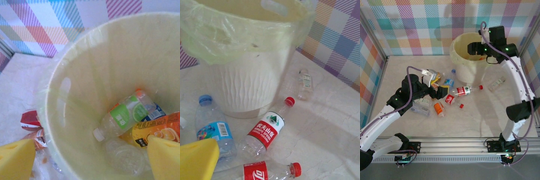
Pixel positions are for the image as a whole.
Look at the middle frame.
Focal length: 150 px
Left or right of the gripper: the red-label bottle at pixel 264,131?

left

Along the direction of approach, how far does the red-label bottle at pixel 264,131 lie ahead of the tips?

21.1 cm

